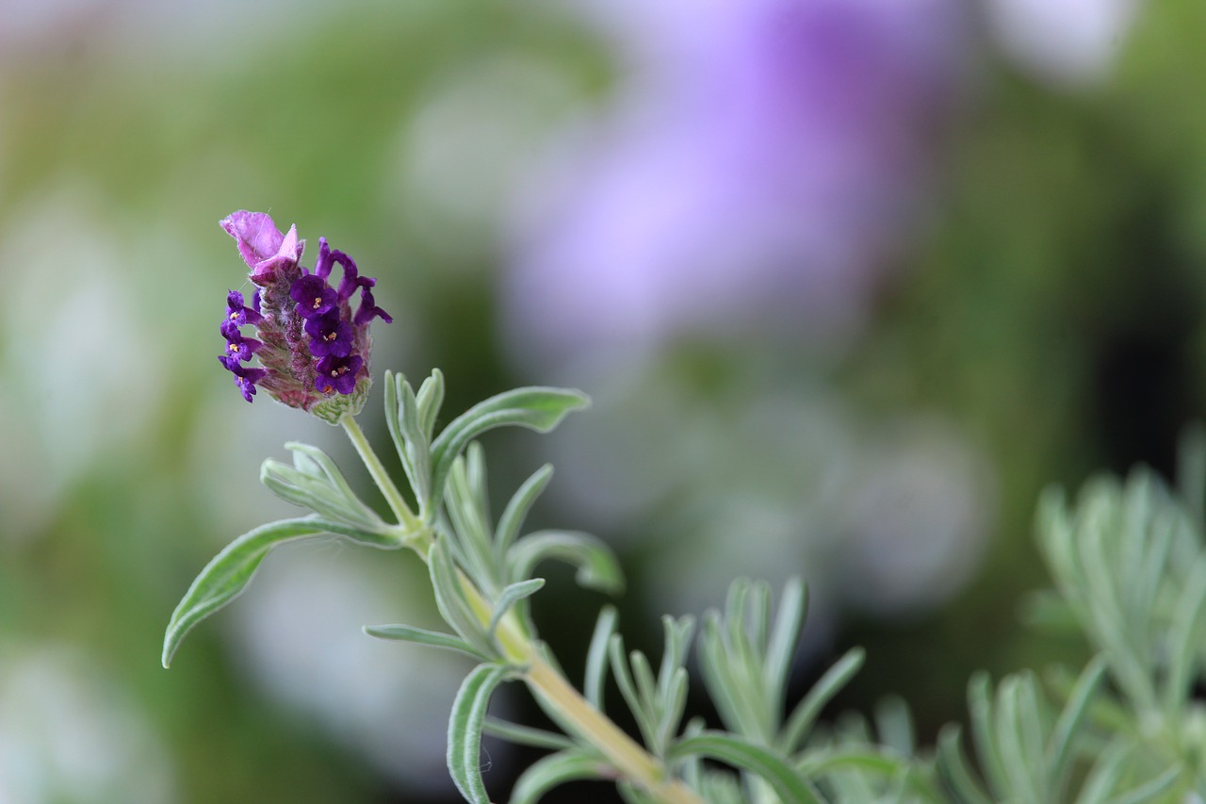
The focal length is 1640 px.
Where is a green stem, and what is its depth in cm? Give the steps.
Pixel: (382, 476)
Edges: (344, 414), (416, 533)
Apparent span = sqrt((416 - 344)**2 + (533 - 414)**2) = 139 px
Actual span ~ 1.8 cm
Depth = focal length * actual span / apparent span = 1640 * 1.8 / 139 = 21.2 cm
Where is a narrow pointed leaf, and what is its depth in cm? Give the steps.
Pixel: (229, 576)
Edges: (163, 640), (309, 518)
Apparent span = sqrt((309 - 163)**2 + (640 - 518)**2) = 190 px
Actual span ~ 2.5 cm
Depth = focal length * actual span / apparent span = 1640 * 2.5 / 190 = 21.6 cm
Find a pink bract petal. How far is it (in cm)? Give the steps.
Pixel: (262, 243)
Edges: (227, 216), (294, 262)
Apparent span = sqrt((294 - 227)**2 + (262 - 216)**2) = 81 px
Actual span ~ 1.0 cm
Depth = focal length * actual span / apparent span = 1640 * 1.0 / 81 = 20.2 cm
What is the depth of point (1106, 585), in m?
0.32
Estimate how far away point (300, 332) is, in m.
0.21
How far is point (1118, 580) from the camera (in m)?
0.32
